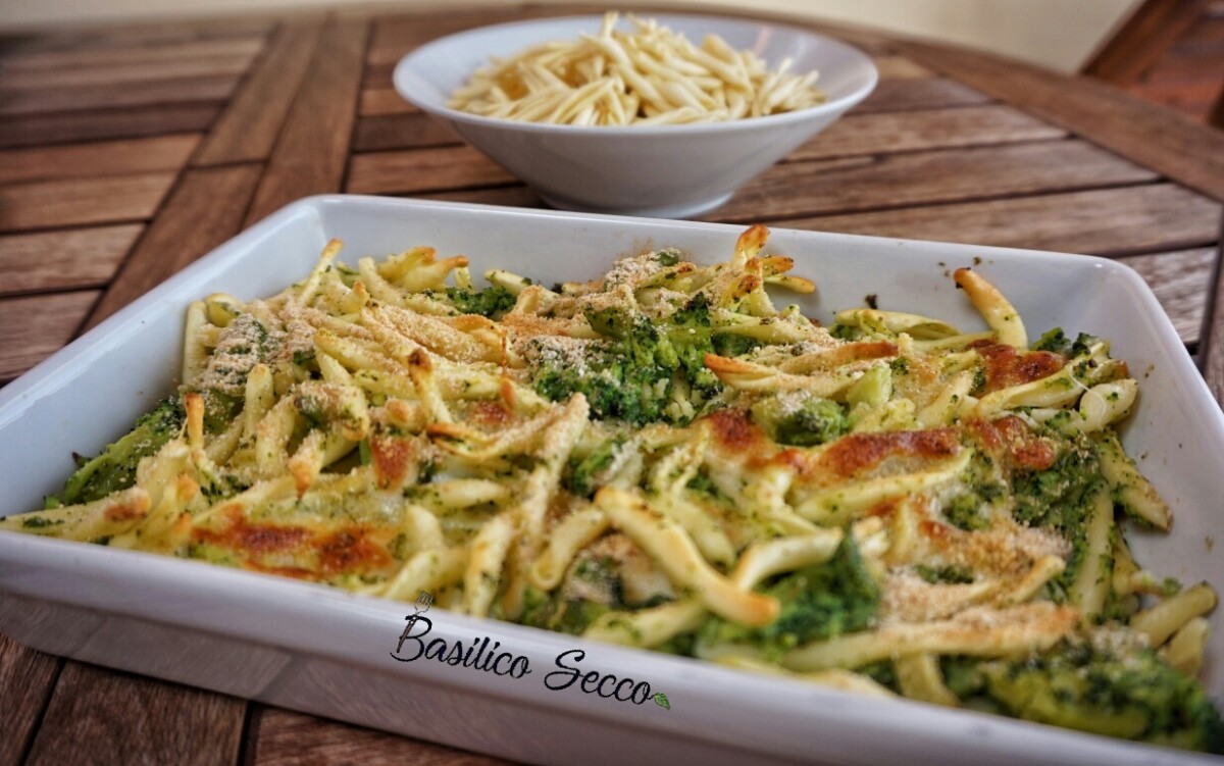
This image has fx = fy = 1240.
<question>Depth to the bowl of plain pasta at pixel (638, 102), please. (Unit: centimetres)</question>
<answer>55.2 centimetres</answer>
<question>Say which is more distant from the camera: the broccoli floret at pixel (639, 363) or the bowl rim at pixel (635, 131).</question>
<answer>The bowl rim</answer>
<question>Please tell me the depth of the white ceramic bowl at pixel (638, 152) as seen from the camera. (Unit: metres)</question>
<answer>0.492 metres</answer>
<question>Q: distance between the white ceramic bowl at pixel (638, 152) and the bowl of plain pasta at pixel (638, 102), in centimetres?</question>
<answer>6.9 centimetres</answer>
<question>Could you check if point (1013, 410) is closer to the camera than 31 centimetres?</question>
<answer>Nope</answer>
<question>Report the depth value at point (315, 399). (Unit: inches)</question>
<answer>15.2 inches</answer>
